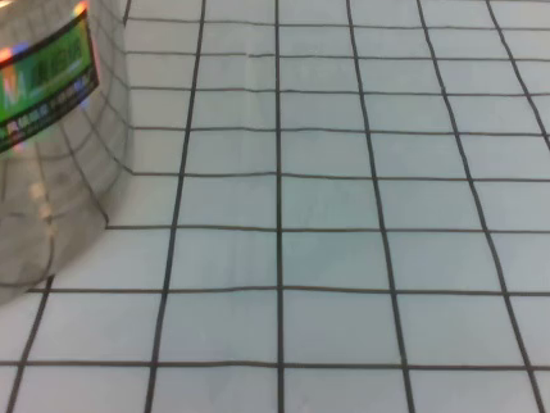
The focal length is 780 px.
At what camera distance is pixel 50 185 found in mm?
302

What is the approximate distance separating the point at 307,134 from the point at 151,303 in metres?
0.141

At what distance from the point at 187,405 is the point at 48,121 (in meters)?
0.115

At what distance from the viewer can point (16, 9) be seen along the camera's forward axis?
0.248 metres

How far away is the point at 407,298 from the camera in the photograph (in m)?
0.331

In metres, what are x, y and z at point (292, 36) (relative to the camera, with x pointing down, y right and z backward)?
(-0.107, 0.011, -0.495)

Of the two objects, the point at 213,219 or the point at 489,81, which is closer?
the point at 213,219

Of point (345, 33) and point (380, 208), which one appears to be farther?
point (345, 33)

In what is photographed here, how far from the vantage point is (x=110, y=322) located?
1.033 ft

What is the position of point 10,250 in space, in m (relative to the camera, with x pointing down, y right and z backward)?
(0.017, -0.101, -0.304)

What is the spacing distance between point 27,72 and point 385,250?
6.73 inches

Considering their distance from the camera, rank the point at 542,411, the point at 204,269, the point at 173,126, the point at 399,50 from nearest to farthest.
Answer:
1. the point at 542,411
2. the point at 204,269
3. the point at 173,126
4. the point at 399,50

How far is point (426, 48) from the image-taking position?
0.490 metres

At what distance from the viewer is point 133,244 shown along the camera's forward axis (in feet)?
1.145

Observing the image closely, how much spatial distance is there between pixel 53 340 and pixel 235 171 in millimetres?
129

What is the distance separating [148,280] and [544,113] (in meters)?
0.248

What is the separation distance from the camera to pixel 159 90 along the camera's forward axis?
0.445 meters

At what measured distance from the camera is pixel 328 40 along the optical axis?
1.616ft

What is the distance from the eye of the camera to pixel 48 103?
0.281 meters

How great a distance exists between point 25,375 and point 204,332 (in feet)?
0.225

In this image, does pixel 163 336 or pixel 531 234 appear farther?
pixel 531 234

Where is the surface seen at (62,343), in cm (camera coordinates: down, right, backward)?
(5.3, -8.3, -30.6)

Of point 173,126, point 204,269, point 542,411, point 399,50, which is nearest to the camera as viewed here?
point 542,411
